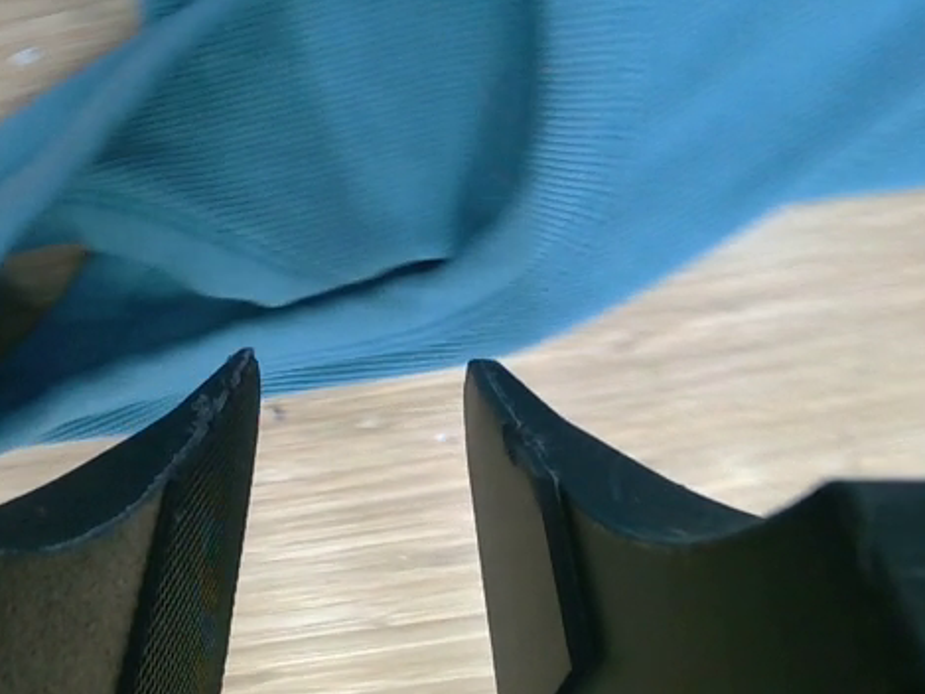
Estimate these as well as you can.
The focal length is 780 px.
Advance the TCP 2.4cm along its approach direction: would it remain short of the cloth located at (533, 42)? Answer yes or no.
Answer: yes
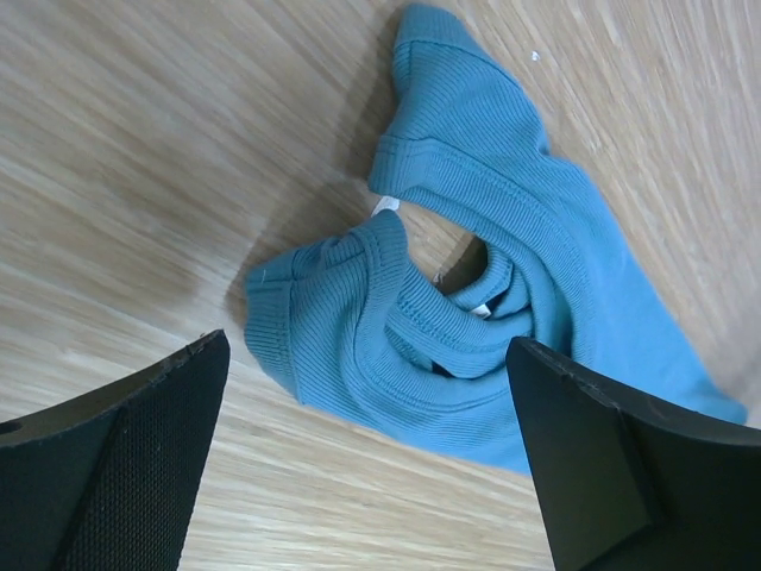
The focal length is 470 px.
Advance the TCP 3.3cm along its approach direction: would it remain short of the teal cloth located at (350, 327)? Answer yes or no.
Answer: no
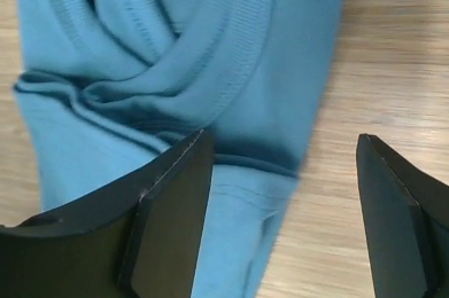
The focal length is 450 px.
Advance the TCP 3cm along its approach direction: would it remain short of the teal cloth located at (139, 61)? Answer yes or no.
Answer: yes
